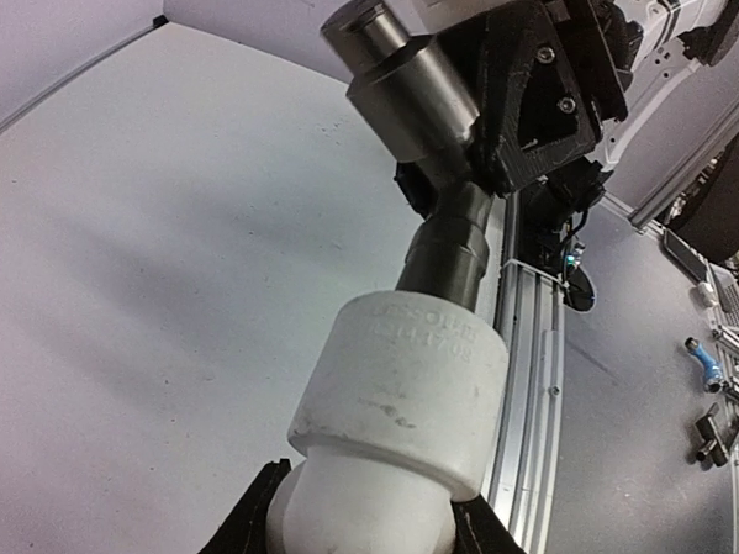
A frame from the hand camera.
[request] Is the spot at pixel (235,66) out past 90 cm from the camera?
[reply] no
